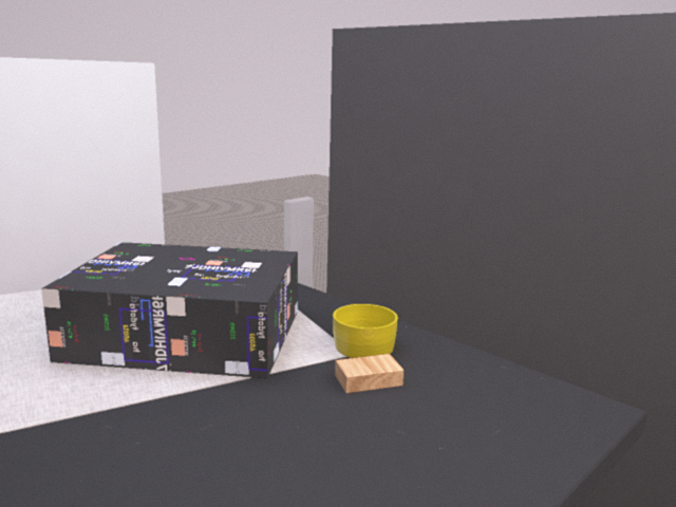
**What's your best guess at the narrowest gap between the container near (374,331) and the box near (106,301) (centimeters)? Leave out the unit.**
6.2

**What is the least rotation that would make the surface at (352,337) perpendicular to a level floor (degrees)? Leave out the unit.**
2

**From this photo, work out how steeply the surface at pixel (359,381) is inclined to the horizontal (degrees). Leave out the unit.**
90

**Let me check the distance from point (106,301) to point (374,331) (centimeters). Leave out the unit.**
30.7

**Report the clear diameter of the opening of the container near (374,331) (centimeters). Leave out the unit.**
7.5

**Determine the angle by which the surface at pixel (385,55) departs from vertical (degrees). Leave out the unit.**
0

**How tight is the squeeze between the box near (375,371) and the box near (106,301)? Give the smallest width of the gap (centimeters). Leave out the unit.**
7.4

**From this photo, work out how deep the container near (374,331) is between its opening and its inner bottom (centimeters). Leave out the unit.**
4.0

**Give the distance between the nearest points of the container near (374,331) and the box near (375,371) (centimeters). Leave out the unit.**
2.4

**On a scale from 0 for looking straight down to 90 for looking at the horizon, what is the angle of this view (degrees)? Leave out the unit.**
74

